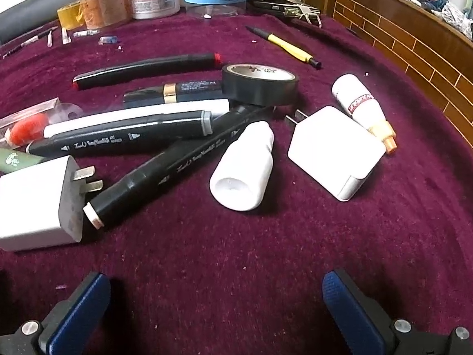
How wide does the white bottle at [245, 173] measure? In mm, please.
Roughly 26 mm.

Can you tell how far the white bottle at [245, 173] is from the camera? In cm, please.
Roughly 12.1 cm.

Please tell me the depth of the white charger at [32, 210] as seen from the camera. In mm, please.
Roughly 107 mm.

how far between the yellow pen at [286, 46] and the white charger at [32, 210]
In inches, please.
Roughly 11.2 in.

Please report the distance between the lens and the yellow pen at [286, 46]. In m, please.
Roughly 0.240 m.

